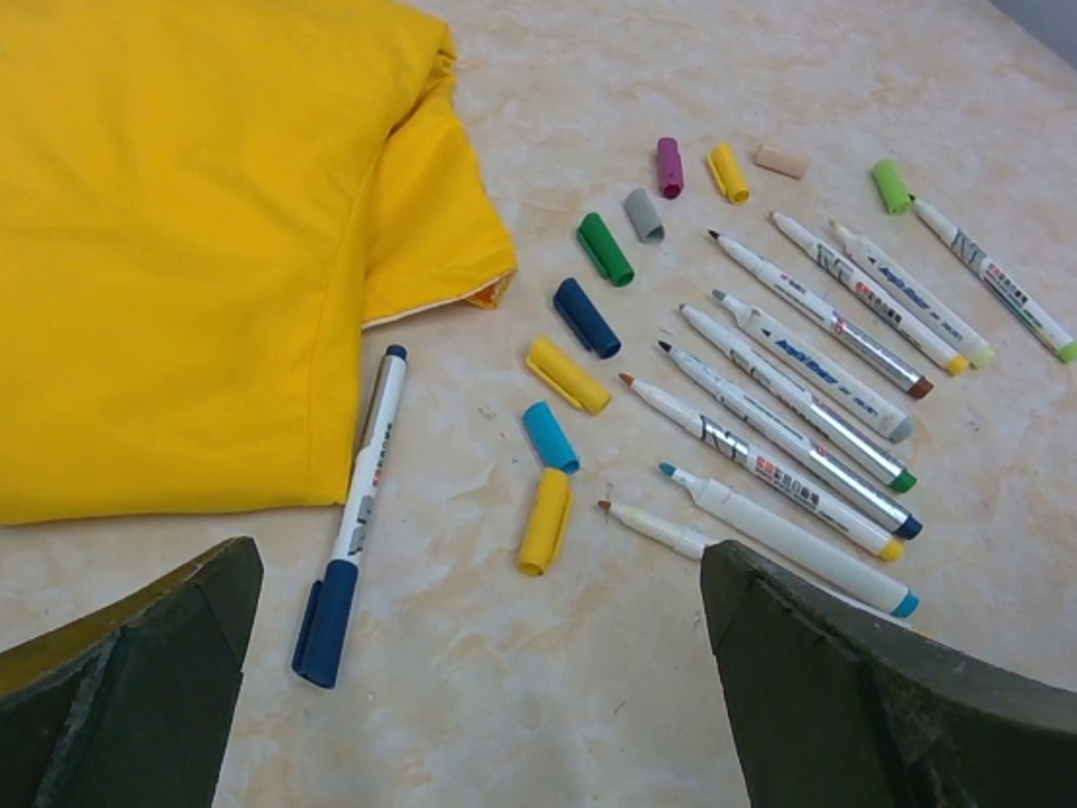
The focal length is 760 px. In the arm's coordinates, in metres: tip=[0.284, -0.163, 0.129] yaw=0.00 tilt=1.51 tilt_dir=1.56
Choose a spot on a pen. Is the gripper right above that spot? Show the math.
Pen: pixel (323, 636)
Where the gripper would land: (422, 733)
Error right in the image ≈ -0.035 m
Error up in the image ≈ 0.025 m
Image right, in the arm's axes = (cos(yaw), sin(yaw)) = (cos(0.00), sin(0.00)) = (1.000, 0.000)
Image up, in the arm's axes = (-sin(yaw), cos(yaw)) = (0.000, 1.000)
Move = error right × image right + error up × image up = -0.035 × (1.000, 0.000) + 0.025 × (0.000, 1.000) = (-0.035, 0.025) m
Target = tip + move = (0.284, -0.163) + (-0.035, 0.025) = (0.249, -0.138) m
Distance to move = √((-0.035)² + 0.025²) = 0.043 m
Lined up (within 0.02 m)? 0.043 ≥ 0.02, so no
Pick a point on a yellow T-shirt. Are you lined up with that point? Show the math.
Yellow T-shirt: pixel (138, 210)
Where the gripper would land: (422, 733)
Error right in the image ≈ -0.117 m
Error up in the image ≈ 0.158 m
Image right, in the arm's axes = (cos(yaw), sin(yaw)) = (cos(0.00), sin(0.00)) = (1.000, 0.000)
Image up, in the arm's axes = (-sin(yaw), cos(yaw)) = (0.000, 1.000)
Move = error right × image right + error up × image up = -0.117 × (1.000, 0.000) + 0.158 × (0.000, 1.000) = (-0.117, 0.158) m
Target = tip + move = (0.284, -0.163) + (-0.117, 0.158) = (0.167, -0.005) m
Distance to move = √((-0.117)² + 0.158²) = 0.197 m
Lined up (within 0.02 m)? 0.197 ≥ 0.02, so no
